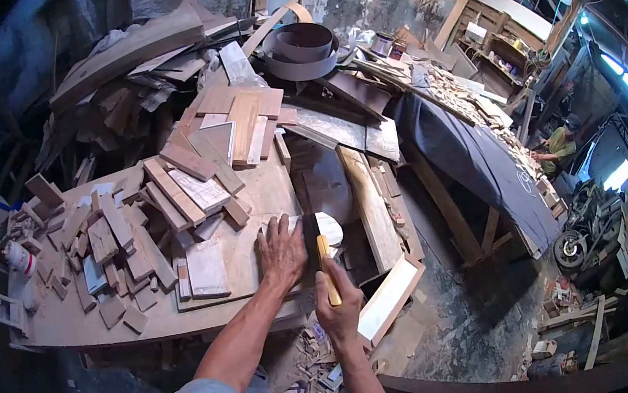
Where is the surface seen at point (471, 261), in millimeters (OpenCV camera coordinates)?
(1146, 447, 1471)

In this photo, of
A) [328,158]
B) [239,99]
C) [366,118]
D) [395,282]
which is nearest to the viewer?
[239,99]

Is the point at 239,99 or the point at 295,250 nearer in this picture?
the point at 295,250

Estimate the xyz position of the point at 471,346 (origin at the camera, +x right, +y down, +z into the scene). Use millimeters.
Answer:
(1163, 1071, 1265)

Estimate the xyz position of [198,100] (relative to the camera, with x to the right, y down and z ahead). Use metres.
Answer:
(-0.421, -0.360, 0.777)

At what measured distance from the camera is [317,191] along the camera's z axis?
127.5 cm

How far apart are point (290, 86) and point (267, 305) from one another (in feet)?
3.565

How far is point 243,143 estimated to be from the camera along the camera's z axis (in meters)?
0.680

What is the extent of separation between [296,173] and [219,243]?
896 mm

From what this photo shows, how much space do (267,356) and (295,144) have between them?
4.188ft

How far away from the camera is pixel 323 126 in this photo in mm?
1146

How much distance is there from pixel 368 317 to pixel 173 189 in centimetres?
98.5

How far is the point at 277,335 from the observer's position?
1.212 metres

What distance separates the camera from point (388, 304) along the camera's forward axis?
3.496 ft

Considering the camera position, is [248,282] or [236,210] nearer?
[248,282]

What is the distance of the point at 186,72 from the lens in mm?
820

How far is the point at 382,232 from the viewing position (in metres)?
1.393

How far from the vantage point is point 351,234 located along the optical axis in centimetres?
152.1

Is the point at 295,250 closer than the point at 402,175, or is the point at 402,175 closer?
the point at 295,250

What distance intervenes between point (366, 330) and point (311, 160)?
3.061 feet

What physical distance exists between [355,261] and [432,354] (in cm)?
85.0

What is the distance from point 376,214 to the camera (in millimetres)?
1459

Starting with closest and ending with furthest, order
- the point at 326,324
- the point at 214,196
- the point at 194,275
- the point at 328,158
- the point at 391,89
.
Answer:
the point at 326,324 → the point at 194,275 → the point at 214,196 → the point at 328,158 → the point at 391,89
